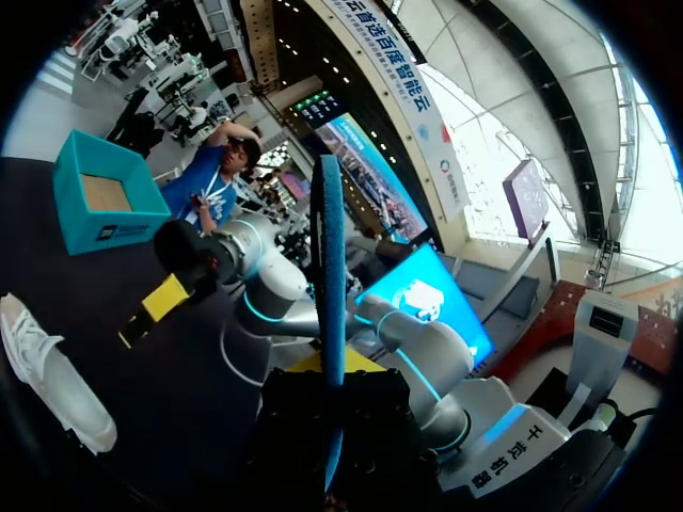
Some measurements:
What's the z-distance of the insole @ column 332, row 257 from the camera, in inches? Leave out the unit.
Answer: 2.8
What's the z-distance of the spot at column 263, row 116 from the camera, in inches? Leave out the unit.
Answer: 259.1
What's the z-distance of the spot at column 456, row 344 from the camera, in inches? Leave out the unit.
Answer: 11.8
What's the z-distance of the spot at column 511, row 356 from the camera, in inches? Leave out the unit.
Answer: 64.7
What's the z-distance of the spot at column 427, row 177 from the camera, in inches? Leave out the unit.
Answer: 263.9
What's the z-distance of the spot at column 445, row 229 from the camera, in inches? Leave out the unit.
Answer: 292.1
